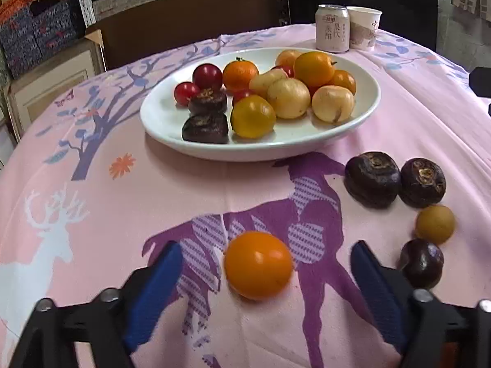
If a tracker's offset is estimated x minus true x (rightward positive), and it put the estimate on the loose orange near (x=259, y=265) when the truth was the dark plum near (x=420, y=264), is the offset negative or positive?

negative

Which side of centre would the paper cup near (x=365, y=27) appear on in a copy of this photo wrongly mirrored left-to-right once, right or left?

left

To line the loose orange near (x=259, y=265) up horizontally with the drink can near (x=333, y=27) in the image, which way should it not slide, left or right?

left

Assuming identical actual sizes, which would cover fewer pixels: the drink can near (x=333, y=27) or the loose orange near (x=259, y=265)?

the drink can

